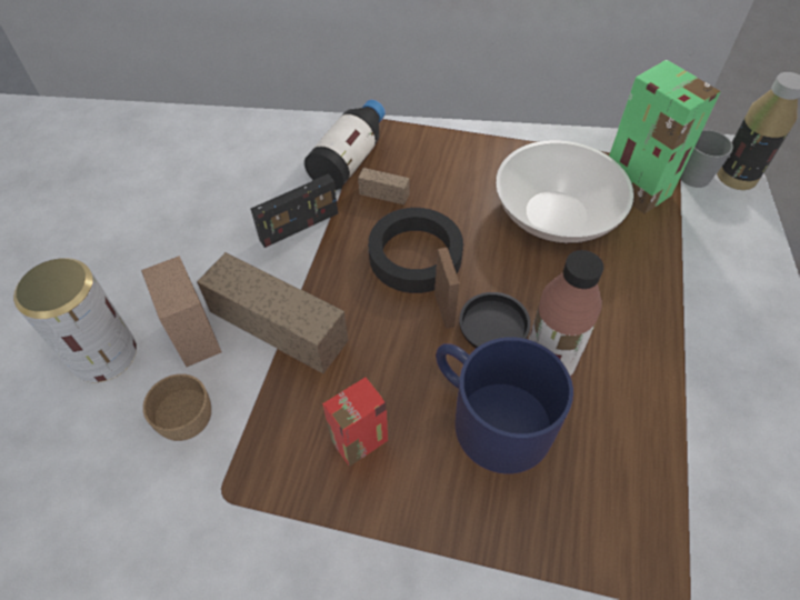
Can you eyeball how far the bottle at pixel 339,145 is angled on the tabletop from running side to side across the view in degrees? about 63°
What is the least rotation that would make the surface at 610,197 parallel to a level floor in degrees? about 48°
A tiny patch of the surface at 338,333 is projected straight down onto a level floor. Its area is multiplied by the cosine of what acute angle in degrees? about 90°
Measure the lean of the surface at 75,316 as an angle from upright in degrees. about 0°
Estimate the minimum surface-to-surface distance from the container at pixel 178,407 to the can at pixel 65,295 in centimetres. about 5.3 cm
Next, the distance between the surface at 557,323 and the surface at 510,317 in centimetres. about 13.1 cm
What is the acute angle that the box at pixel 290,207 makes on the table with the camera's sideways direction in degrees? about 33°
